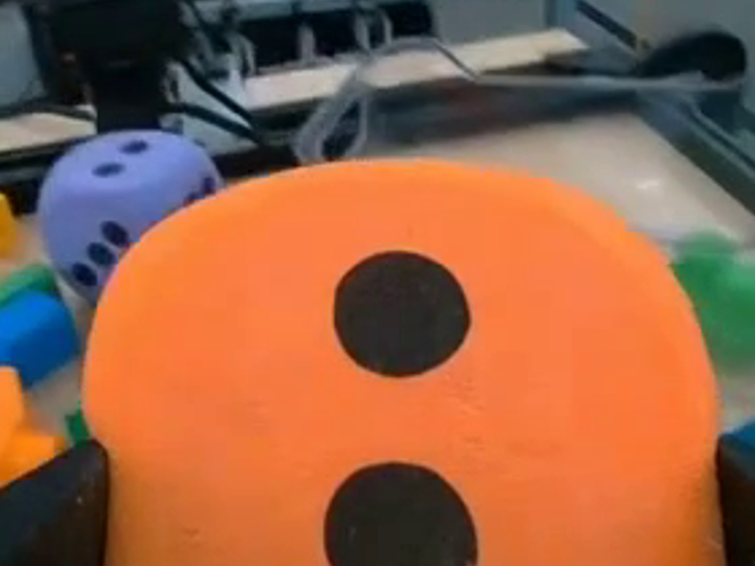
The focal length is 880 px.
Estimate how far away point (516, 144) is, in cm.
62.1
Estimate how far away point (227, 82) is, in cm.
71.2
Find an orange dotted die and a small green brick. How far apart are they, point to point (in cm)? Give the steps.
Orange dotted die: at (405, 397), depth ≈ 10.1 cm
Small green brick: at (33, 278), depth ≈ 48.2 cm
Difference in the image plane ≈ 17.0 cm
Depth difference = 48.2 - 10.1 = 38.1 cm
Total distance = √(difference in the image plane² + depth difference²) = √(17.0² + 38.1²) = 41.7 cm
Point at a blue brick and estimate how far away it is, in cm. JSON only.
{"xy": [28, 335], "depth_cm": 44.7}
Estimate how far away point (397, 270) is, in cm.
10.7
